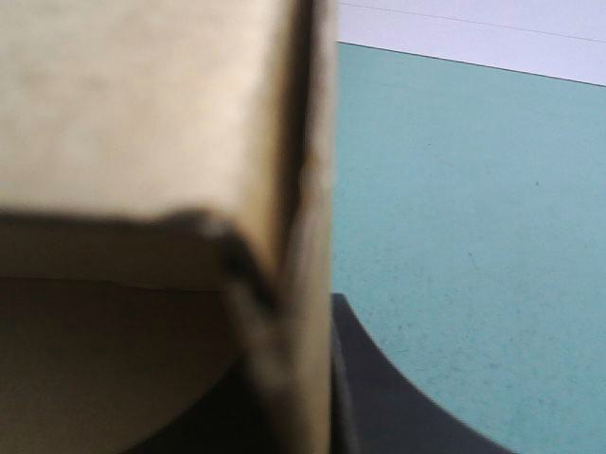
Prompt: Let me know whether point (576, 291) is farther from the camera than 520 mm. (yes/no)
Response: no

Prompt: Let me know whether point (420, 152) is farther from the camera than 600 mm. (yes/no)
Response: no

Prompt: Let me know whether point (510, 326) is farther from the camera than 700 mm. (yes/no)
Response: no

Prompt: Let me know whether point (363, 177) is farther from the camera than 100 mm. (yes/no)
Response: yes

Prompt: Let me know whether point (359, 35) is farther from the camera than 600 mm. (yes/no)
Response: no

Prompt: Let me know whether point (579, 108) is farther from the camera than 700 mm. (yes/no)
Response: no

